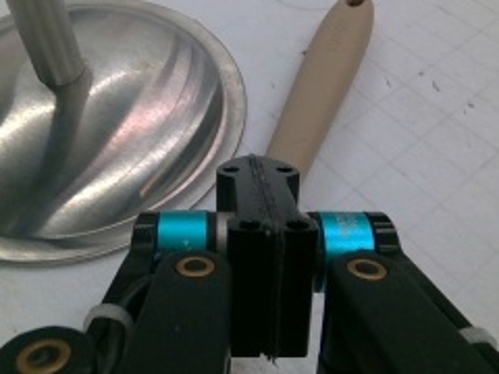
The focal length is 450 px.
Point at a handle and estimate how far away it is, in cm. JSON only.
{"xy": [337, 50], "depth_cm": 19.0}
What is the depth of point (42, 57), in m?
0.17
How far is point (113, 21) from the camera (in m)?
0.22
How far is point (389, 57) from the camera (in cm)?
21.1
